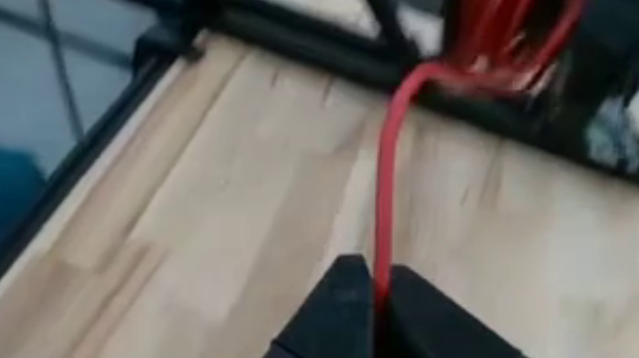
**Question:** Give me the range from the camera to point (206,254). (Unit: millimeters)
**Answer:** ~482 mm

**Question:** Depth to point (442,260), please. (Unit: millimeters)
**Answer:** ~535 mm

**Question:** How far away does point (605,331) sit from the point where this was shot in millimeters?
**Answer:** ~526 mm

**Question:** Which is at a greater distance from the camera, point (361,127) or point (580,333)?
**Answer:** point (361,127)

**Question:** Is the camera more than 800 mm away from point (93,58)?
**Answer:** yes

